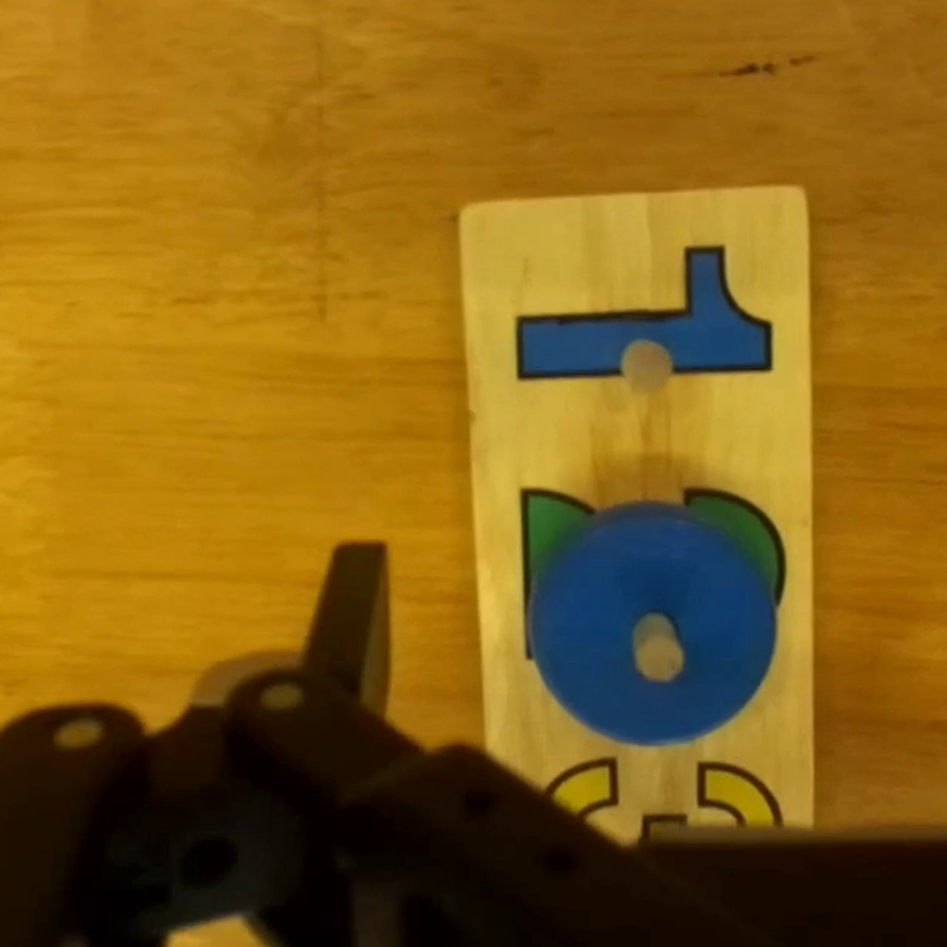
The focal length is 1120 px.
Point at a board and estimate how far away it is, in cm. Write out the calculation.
Position in the image: (568, 431)
Endpoints: (473, 522), (811, 507)
Size in the image = sqrt((811 - 473)^2 + (522 - 507)^2) = 338 px
Physical size ≈ 5.6 cm
Distance from the camera = focal length * physical size / size in the image = 1120 * 5.6 / 338 = 18.6 cm
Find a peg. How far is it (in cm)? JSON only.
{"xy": [656, 649], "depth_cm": 16.4}
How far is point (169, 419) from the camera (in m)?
0.192
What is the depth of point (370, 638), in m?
0.129
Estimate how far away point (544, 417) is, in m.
0.184
